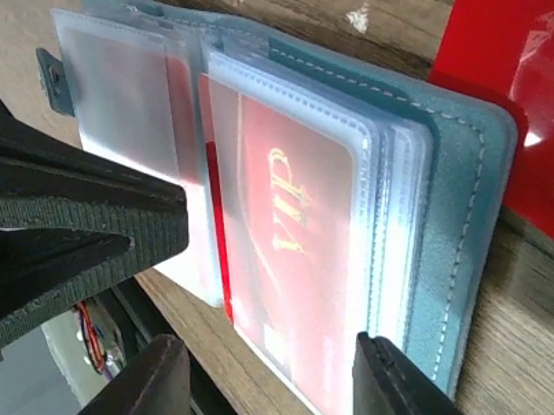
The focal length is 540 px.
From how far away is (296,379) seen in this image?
152 mm

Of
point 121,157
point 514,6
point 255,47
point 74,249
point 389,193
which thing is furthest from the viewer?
point 121,157

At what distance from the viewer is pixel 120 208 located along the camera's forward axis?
126 mm

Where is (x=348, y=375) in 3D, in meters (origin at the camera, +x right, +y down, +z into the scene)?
(0.017, 0.039, 0.129)

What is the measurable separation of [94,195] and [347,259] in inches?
2.36

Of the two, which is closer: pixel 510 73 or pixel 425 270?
pixel 510 73

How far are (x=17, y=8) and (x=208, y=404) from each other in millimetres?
241

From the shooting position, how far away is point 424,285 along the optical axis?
0.104 metres

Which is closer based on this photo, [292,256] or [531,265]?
[531,265]

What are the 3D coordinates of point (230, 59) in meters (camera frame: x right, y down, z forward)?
(-0.010, -0.033, 0.118)

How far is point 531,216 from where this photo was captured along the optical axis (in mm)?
87

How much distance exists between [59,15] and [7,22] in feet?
0.632

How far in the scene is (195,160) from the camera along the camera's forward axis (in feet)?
0.488

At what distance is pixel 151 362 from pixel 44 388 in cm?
387.9

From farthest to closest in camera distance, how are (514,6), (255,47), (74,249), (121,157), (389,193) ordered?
(121,157) > (74,249) > (255,47) > (389,193) > (514,6)

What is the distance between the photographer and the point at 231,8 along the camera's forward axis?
0.429ft

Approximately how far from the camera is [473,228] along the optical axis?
91 mm

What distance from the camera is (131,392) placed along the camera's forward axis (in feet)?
0.235

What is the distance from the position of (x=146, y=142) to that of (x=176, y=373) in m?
0.087

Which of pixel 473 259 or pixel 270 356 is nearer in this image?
pixel 473 259

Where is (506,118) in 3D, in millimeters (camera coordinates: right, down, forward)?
(35, -13, 81)

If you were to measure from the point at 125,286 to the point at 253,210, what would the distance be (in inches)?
9.40

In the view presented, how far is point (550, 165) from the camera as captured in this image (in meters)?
0.081
